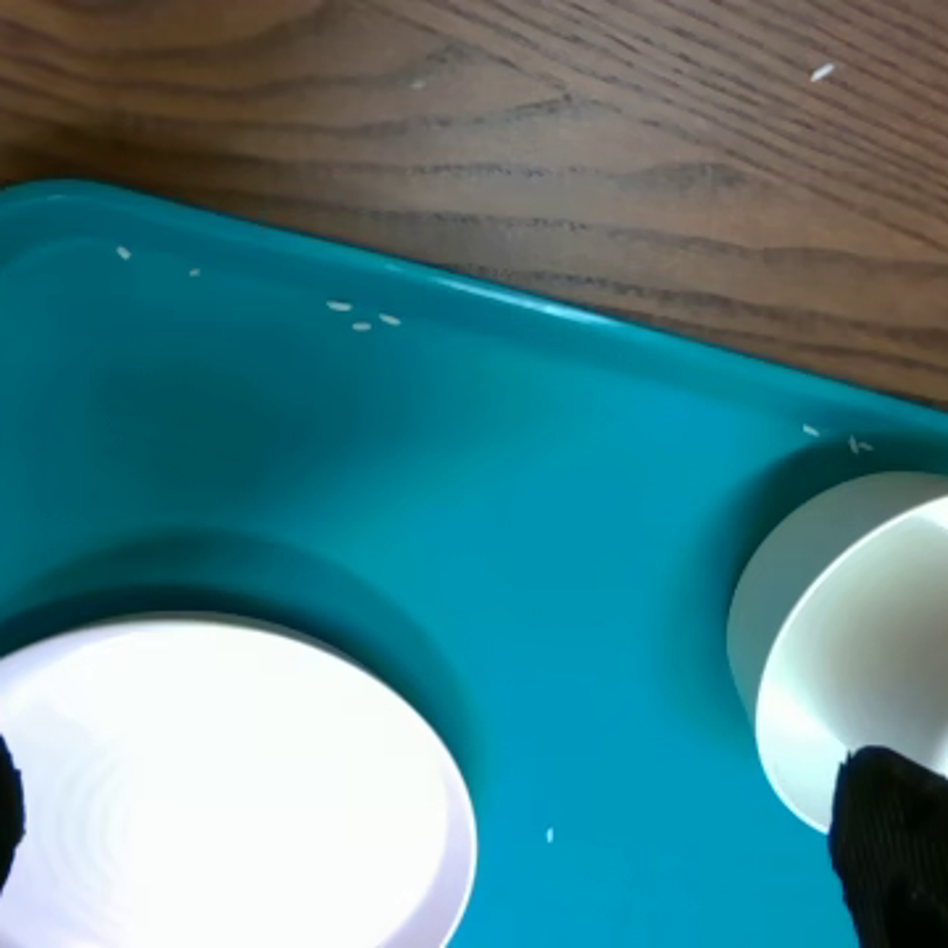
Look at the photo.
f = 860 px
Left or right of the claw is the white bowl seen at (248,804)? left
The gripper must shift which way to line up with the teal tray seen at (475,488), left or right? right
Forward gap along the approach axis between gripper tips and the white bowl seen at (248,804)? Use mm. 138 mm
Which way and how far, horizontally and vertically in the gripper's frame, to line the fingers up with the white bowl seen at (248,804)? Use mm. 60 mm left; 153 mm down
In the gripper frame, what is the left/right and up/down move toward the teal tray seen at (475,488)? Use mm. 14 mm right; 45 mm down
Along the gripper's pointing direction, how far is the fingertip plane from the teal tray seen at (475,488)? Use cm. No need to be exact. 16 cm
